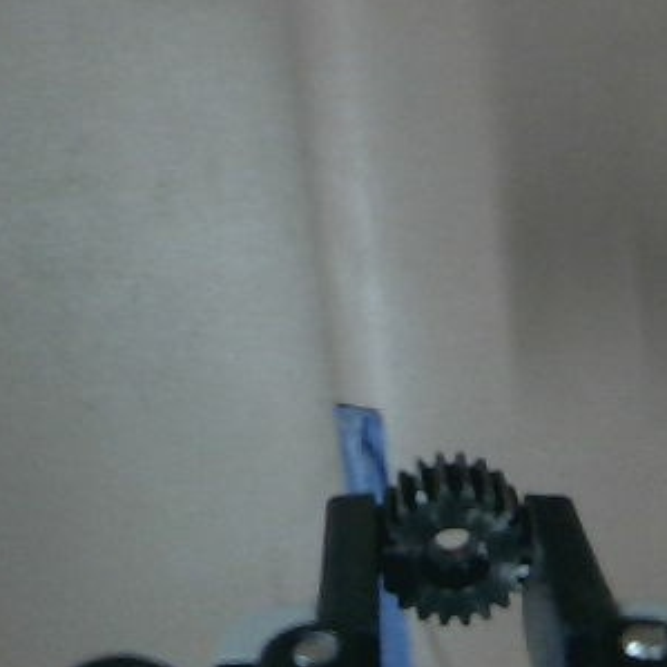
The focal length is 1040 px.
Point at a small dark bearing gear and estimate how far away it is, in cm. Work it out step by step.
Pixel: (460, 549)
Opposite edges: (456, 458), (456, 616)
Span in the image = 616 - 458 = 158 px
Real span ~ 2.1 cm
Distance from the camera = focal length * real span / span in the image = 1040 * 2.1 / 158 = 13.8 cm
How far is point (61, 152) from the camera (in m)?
0.217
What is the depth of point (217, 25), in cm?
20.9
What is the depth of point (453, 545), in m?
0.145
